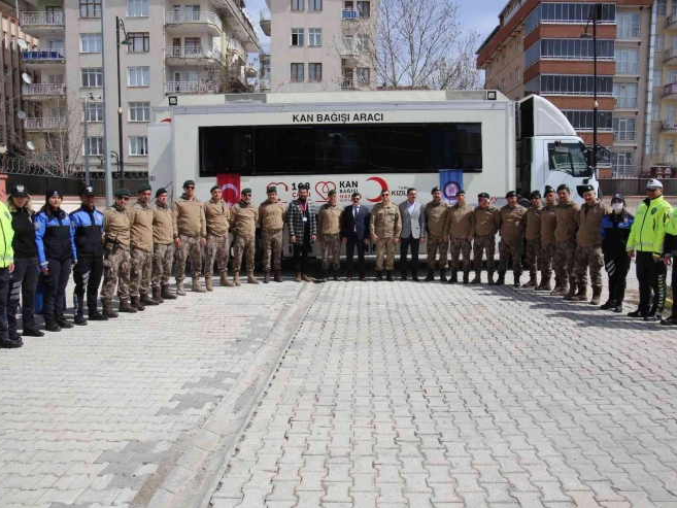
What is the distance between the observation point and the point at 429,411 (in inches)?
228

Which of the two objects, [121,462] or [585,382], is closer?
[121,462]

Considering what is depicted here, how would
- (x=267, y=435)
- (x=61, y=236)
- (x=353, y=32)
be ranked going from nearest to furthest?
(x=267, y=435) < (x=61, y=236) < (x=353, y=32)

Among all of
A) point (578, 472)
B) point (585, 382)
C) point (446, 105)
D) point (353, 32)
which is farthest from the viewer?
point (353, 32)

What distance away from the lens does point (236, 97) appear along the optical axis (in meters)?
15.4

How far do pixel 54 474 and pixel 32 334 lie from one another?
5.00 metres

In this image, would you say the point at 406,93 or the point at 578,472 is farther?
the point at 406,93

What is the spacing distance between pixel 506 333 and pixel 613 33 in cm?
5438

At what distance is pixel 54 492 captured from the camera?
413cm

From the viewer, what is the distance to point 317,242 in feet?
50.9

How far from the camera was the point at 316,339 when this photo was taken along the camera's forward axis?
8952mm

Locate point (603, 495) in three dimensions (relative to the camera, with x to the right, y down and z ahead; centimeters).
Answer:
(161, 147, 407)

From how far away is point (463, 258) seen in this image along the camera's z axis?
14447 mm

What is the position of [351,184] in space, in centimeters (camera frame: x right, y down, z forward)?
(31, -157, 1533)

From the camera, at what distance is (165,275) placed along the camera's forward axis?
39.2ft

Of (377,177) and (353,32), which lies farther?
(353,32)

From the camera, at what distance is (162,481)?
14.2 ft

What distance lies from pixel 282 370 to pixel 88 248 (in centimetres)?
414

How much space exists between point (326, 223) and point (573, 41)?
47.1 meters

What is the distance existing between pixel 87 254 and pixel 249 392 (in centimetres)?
450

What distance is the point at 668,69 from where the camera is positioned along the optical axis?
5912 cm

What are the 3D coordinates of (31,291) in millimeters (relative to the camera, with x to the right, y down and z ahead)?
(-3908, 472, 8633)

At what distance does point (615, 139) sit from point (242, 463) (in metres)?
60.4
